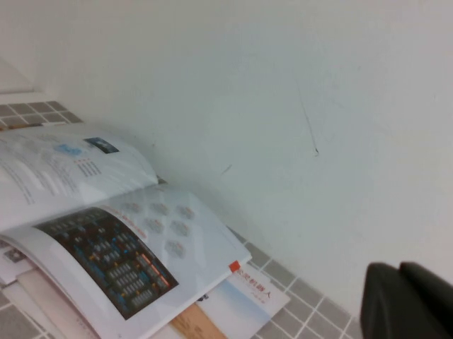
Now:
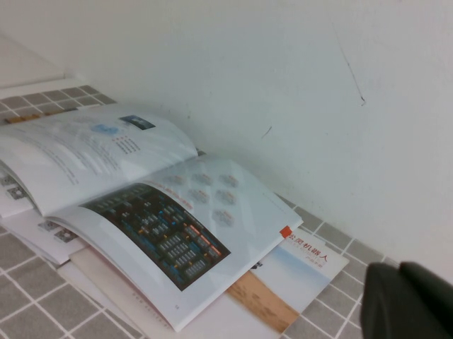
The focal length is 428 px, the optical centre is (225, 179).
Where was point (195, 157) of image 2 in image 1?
[155, 185]
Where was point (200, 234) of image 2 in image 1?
[151, 263]
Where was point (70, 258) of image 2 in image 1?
[17, 279]
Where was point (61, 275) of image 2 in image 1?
[6, 296]
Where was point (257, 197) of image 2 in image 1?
[210, 230]
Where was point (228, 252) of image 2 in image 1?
[177, 283]
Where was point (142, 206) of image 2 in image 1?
[96, 232]
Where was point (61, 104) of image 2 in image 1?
[27, 119]
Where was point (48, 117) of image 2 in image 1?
[11, 131]
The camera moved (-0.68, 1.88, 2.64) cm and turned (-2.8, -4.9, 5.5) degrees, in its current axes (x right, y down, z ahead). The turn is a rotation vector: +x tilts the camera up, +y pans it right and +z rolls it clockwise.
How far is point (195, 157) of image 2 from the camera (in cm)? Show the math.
Match in image 1: (155, 185)
Lens distortion: small
With the camera's turn undone = (155, 185) rotated by (2.8, 4.9, -5.5) degrees = (192, 169)
Parallax in y = 169 - 157 = 12 px
Pixels from centre = 169 - 179 = -10 px
Depth = (focal length · move down - pixels from centre · move ahead) / parallax = (428 · 1.88 - (-10) · 2.64) / 12 = (804.64 - (-26.4)) / 12 = 831.04 / 12 = 69.3 cm
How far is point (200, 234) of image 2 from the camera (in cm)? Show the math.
Match in image 1: (151, 263)
Lens distortion: small
With the camera's turn undone = (151, 263) rotated by (2.8, 4.9, -5.5) degrees = (196, 246)
Parallax in y = 246 - 234 = 12 px
Pixels from centre = 246 - 179 = 67 px
Depth = (focal length · move down - pixels from centre · move ahead) / parallax = (428 · 1.88 - 67 · 2.64) / 12 = (804.64 - 176.88) / 12 = 627.76 / 12 = 52.3 cm
